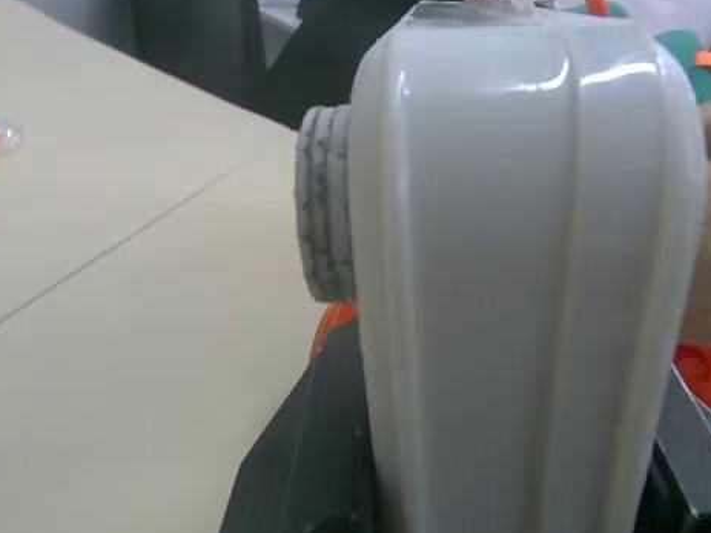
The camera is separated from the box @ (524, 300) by 6 cm.
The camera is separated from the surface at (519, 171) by 6 cm.
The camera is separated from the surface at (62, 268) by 39 cm.
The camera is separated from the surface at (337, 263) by 7 cm.
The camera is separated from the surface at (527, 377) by 6 cm.
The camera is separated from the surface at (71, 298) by 37 cm.
